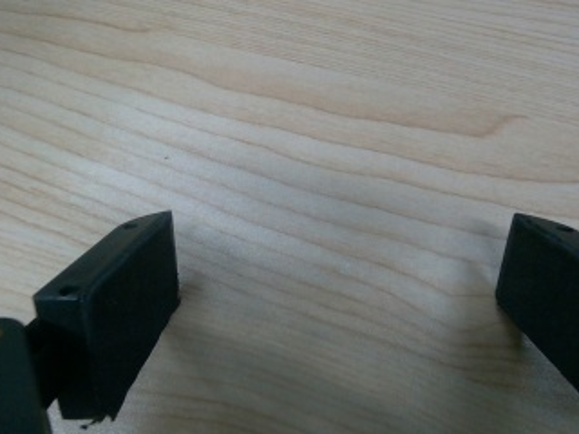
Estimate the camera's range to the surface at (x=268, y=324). Looks like 9.7 cm.
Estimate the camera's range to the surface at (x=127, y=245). Looks like 7.2 cm.
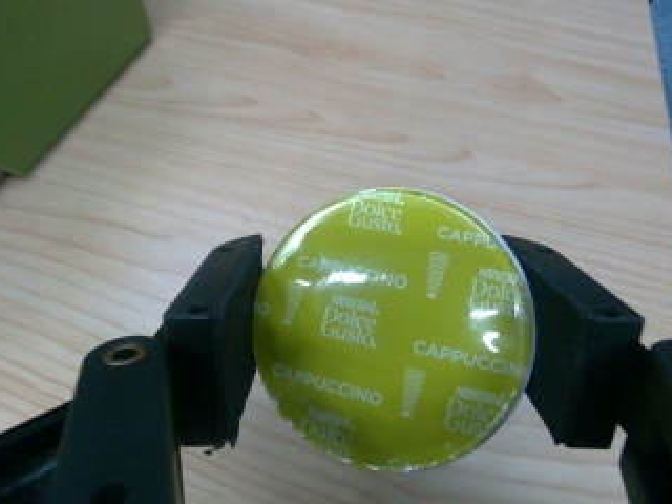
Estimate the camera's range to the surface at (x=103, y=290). Looks like 18.2 cm.
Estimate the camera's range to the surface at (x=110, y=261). Looks like 18.9 cm.
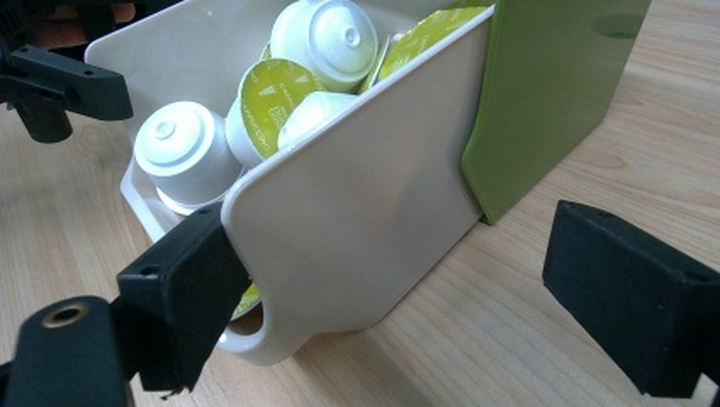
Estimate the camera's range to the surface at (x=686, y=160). Looks like 20.6 cm.
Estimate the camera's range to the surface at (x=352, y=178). Looks like 9.1 cm.
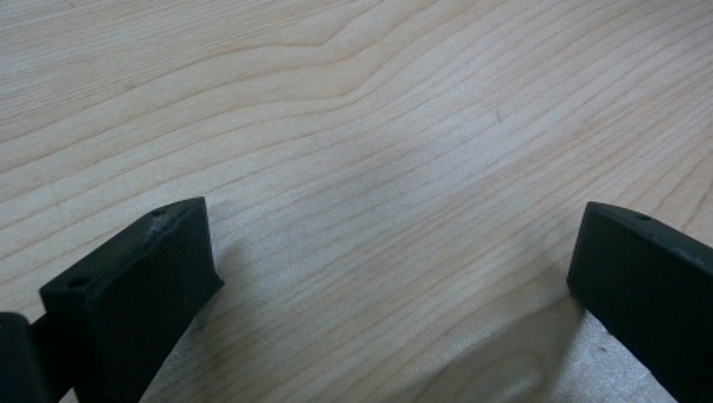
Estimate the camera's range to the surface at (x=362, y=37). Looks like 13.3 cm.
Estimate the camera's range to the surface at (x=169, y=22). Looks like 13.6 cm.
